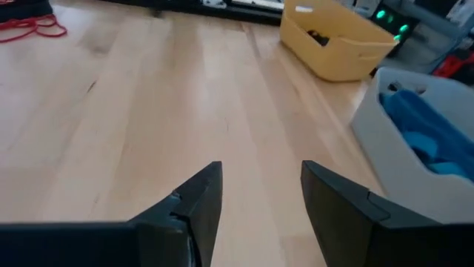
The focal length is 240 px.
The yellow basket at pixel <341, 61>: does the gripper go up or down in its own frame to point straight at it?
up

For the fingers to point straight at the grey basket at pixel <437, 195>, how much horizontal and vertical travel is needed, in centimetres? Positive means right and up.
(16.4, -6.8)

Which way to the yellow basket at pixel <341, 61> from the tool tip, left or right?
right

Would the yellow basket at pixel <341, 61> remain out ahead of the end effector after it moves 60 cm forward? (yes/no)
No

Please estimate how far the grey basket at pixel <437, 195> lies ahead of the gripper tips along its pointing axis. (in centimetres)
8.2

